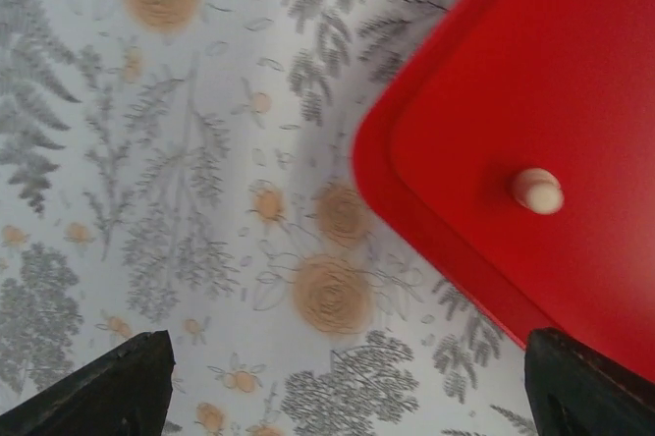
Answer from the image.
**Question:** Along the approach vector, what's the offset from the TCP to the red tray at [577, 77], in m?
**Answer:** Around 0.09 m forward.

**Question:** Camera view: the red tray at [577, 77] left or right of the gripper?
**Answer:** Right, that's it.

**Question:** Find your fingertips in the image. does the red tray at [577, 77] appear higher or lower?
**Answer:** In the image, the red tray at [577, 77] appears higher than the fingertips.

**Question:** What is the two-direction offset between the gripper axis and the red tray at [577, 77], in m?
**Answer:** Move the gripper 0.08 m right and 0.05 m up.

